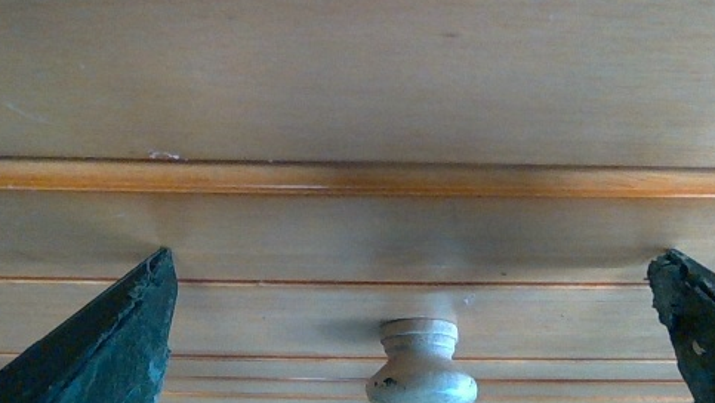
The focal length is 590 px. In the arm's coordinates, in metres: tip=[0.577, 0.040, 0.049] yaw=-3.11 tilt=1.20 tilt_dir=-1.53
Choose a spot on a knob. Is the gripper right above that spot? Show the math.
Knob: pixel (421, 378)
Going straight down, the gripper lands at: (403, 261)
Offset right in the image: about 0.006 m
Offset up in the image: about -0.008 m
Image right, in the arm's axes = (cos(yaw), sin(yaw)) = (cos(-3.11), sin(-3.11)) = (-1.000, -0.032)
Image up, in the arm's axes = (-sin(yaw), cos(yaw)) = (0.032, -1.000)
Move = offset right * image right + offset up * image up = 0.006 * (-1.000, -0.032) + (-0.008) * (0.032, -1.000) = (-0.006, 0.008) m
New position = tip + move = (0.577, 0.040) + (-0.006, 0.008) = (0.571, 0.048) m
Length of the move = sqrt((-0.006)^2 + 0.008^2) = 0.010 m
Lined up (within 0.02 m)? 0.010 < 0.02, so yes
